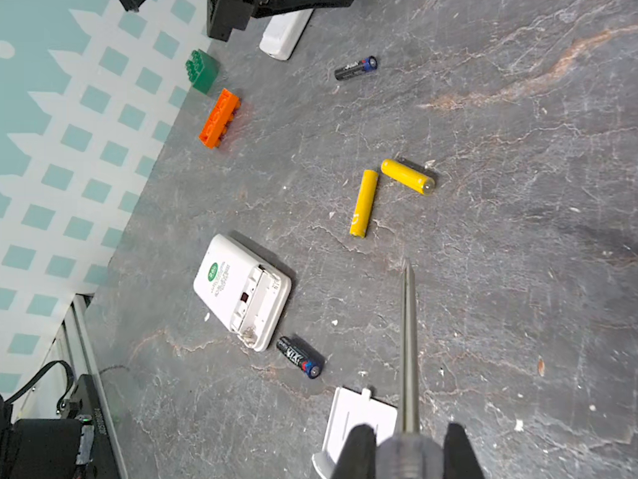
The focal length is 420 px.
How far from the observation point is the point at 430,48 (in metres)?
0.280

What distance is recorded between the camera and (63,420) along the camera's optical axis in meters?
0.498

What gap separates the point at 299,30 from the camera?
1.426ft

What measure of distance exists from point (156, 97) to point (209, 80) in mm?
176

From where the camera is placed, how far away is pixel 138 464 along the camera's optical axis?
42.5cm

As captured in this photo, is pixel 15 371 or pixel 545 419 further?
pixel 15 371

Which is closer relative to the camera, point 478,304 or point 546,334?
point 546,334

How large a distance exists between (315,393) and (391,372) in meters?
0.063

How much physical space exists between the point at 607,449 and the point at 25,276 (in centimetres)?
79.1

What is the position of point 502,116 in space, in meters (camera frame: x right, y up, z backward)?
(0.103, 0.065, -0.216)

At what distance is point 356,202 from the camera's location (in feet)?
0.969

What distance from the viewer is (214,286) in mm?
378

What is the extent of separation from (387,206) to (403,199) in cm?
1.3

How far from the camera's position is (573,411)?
152 mm

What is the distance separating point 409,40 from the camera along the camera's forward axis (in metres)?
0.300

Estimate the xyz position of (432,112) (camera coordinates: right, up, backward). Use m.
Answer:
(0.075, 0.078, -0.261)

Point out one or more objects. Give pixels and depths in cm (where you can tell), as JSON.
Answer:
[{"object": "open remote control", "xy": [240, 290], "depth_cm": 34.2}, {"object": "screwdriver", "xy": [409, 338]}]
